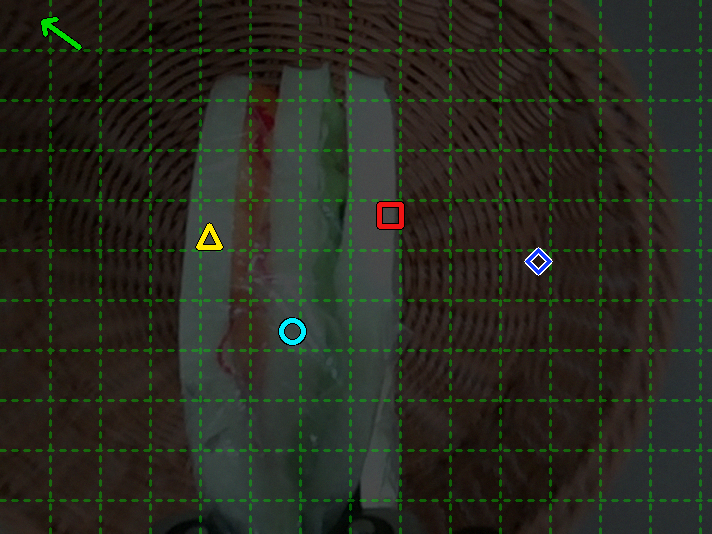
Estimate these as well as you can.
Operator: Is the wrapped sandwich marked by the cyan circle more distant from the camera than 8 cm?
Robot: yes
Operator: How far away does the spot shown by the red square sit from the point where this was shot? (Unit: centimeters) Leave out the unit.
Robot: 14.3
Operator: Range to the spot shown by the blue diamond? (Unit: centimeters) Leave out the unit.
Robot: 27.2
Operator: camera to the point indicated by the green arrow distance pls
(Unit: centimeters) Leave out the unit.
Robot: 23.4
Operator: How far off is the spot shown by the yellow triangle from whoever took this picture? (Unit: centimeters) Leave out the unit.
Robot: 14.2
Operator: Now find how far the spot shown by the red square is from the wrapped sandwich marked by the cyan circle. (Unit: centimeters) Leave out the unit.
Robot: 3.3
